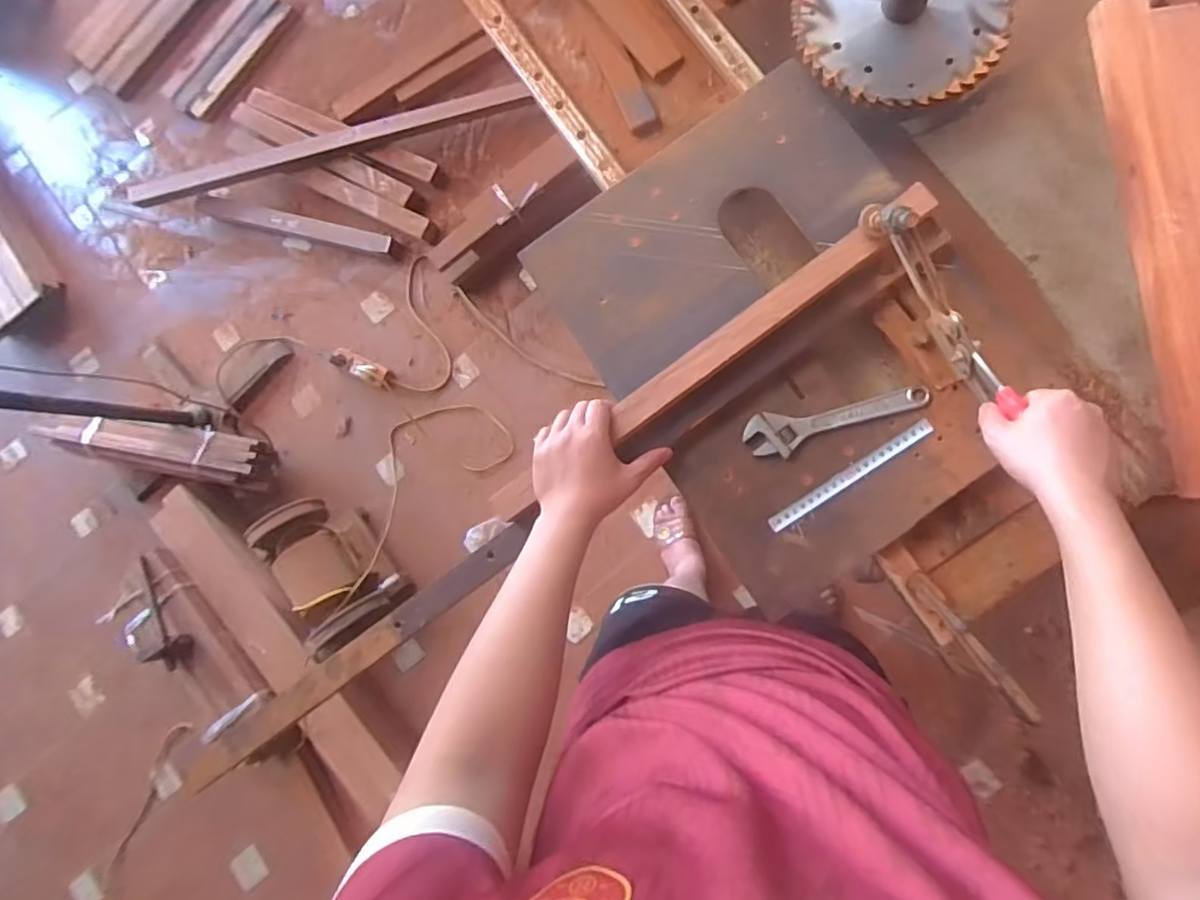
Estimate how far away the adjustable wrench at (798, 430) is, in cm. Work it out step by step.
Edge pixels: (742, 434), (930, 402)
True span across the view: about 20.3 cm
Span in the image = sqrt((930 - 742)^2 + (434 - 402)^2) = 191 px
Focal length: about 620 px
Distance = focal length * true span / span in the image = 620 * 20.3 / 191 = 65.9 cm
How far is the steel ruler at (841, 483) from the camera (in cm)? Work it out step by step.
Edge pixels: (770, 529), (929, 424)
True span across the view: about 20.3 cm
Span in the image = sqrt((929 - 770)^2 + (529 - 424)^2) = 191 px
Distance = focal length * true span / span in the image = 620 * 20.3 / 191 = 65.9 cm
